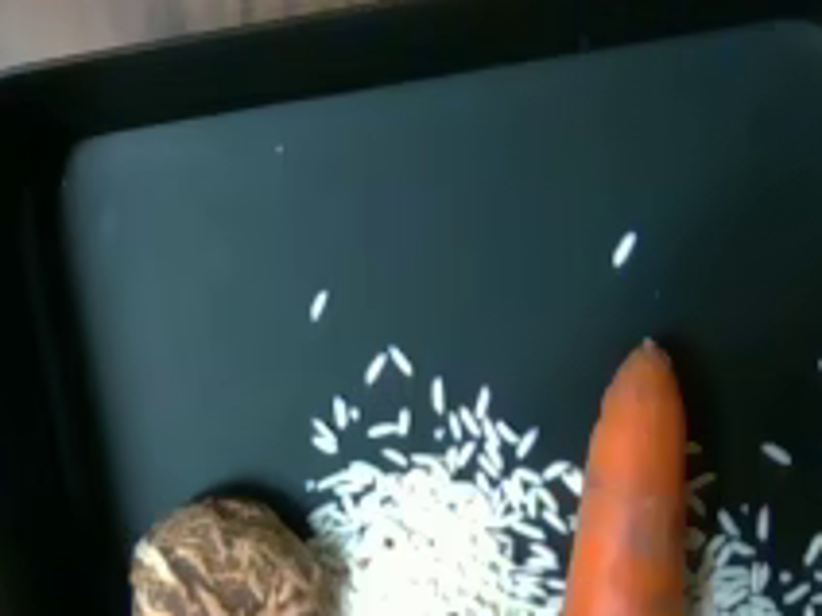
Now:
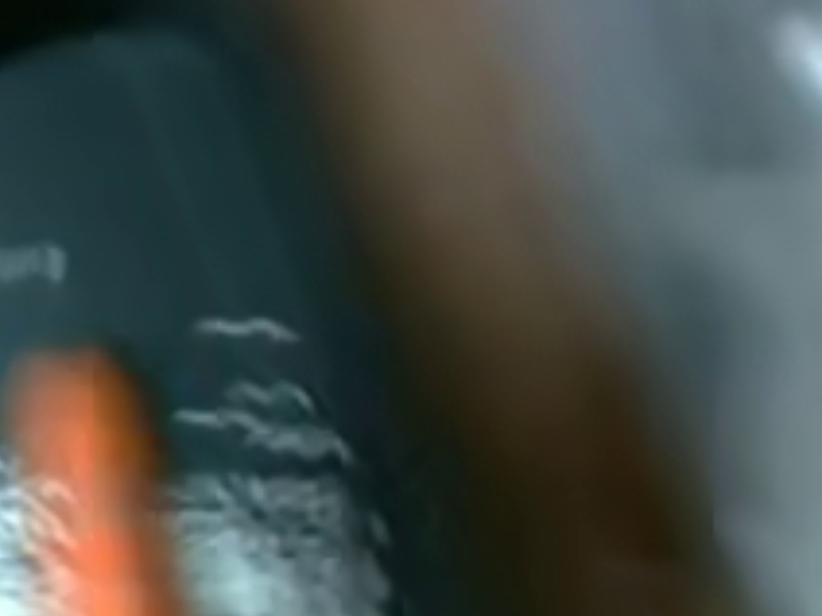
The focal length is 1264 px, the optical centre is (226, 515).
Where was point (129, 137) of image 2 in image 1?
[770, 146]
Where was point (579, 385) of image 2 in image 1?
out of view
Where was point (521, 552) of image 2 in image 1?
out of view
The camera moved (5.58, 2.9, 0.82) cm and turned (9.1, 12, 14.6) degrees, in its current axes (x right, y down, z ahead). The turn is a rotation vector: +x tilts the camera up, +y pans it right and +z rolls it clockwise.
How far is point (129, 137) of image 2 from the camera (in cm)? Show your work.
Same point in image 1: (770, 146)
Lens distortion: small
Without the rotation = (770, 146) rotated by (-9.1, -12, -14.6) degrees = (392, 288)
Shift in x = 392 - 129 = 263 px
Pixels from centre = 392 - 226 = 166 px
Depth = (focal length * move right - pixels from centre * move ahead) / shift = (1264 * 5.58 - 166 * 0.82) / 263 = (7053.12 - 136.12) / 263 = 6917 / 263 = 26.3 cm
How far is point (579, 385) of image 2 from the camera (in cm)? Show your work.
Same point in image 1: out of view, so can't triangulate
Estimated depth ≈ 27.4 cm
